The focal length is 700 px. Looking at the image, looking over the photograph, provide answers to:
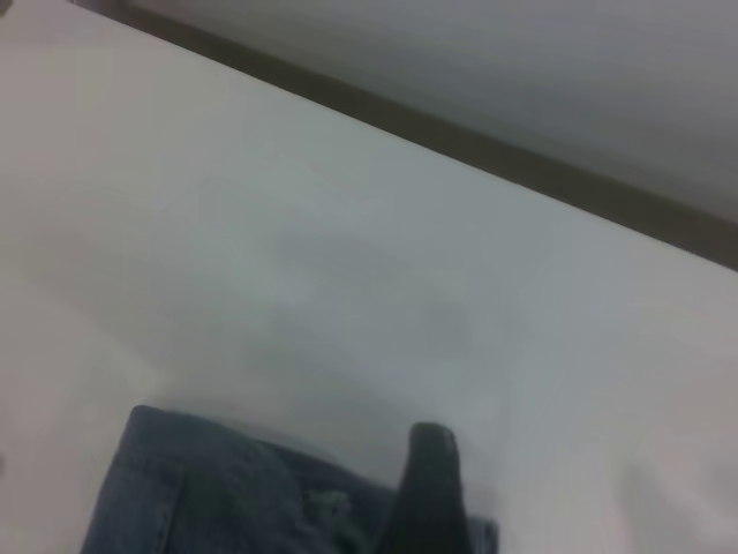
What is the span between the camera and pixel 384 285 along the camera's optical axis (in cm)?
47.2

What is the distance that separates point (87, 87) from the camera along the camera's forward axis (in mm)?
623

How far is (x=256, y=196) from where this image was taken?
20.99 inches

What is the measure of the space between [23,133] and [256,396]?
1.117 ft

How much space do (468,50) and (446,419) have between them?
0.247 m

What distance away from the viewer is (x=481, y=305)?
446 millimetres

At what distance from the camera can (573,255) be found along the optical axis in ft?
1.442

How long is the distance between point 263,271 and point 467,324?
15.7 centimetres

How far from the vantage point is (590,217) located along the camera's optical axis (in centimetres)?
44.7

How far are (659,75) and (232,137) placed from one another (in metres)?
0.314

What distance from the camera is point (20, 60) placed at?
0.657m

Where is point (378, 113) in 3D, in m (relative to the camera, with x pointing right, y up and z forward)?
(0.013, 0.143, 0.593)

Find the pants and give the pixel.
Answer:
[197, 496]

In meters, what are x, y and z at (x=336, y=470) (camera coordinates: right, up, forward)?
(-0.016, -0.115, 0.431)

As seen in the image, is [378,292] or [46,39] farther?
[46,39]

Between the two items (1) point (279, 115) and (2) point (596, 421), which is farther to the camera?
(1) point (279, 115)

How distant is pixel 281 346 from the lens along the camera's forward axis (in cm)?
48.2
